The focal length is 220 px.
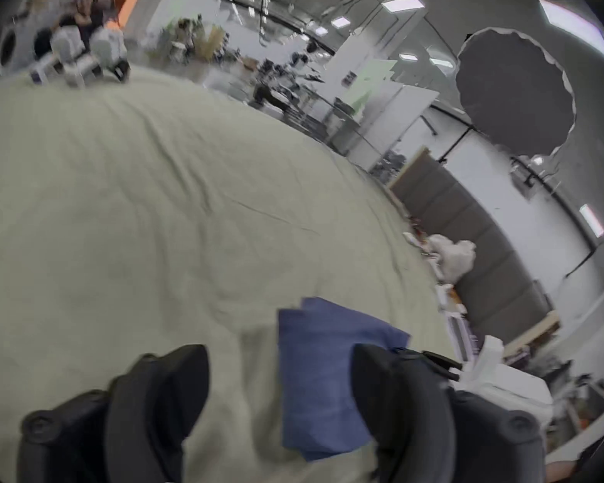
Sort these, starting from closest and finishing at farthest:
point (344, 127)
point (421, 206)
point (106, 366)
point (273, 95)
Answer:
point (106, 366)
point (421, 206)
point (273, 95)
point (344, 127)

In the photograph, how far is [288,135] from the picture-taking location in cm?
78.3

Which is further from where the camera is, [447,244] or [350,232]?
[447,244]

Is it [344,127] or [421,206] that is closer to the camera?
[421,206]

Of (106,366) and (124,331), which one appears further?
(124,331)

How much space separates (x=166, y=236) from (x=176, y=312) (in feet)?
0.273

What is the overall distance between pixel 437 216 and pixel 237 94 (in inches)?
150.25

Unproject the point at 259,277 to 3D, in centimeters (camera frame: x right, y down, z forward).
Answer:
(-4.8, 4.0, 23.9)

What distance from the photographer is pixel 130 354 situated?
11.0 centimetres

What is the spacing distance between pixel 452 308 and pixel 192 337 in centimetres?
84.7

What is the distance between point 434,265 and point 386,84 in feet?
12.911

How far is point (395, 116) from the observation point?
2702mm

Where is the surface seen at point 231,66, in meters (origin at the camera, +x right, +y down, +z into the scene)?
(-1.795, -4.851, 4.543)

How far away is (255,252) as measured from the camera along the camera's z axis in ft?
0.857

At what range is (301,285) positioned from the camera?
0.891ft

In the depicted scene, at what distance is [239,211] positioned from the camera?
29.4cm

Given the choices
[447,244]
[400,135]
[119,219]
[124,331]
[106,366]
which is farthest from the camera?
[400,135]

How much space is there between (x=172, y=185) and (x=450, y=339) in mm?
739

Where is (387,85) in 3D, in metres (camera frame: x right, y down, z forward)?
(1.594, -2.804, 3.127)

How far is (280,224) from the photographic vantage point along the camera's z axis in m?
0.334

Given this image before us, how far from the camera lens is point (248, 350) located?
0.570 ft

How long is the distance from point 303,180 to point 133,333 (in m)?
0.477

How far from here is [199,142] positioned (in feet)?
1.177
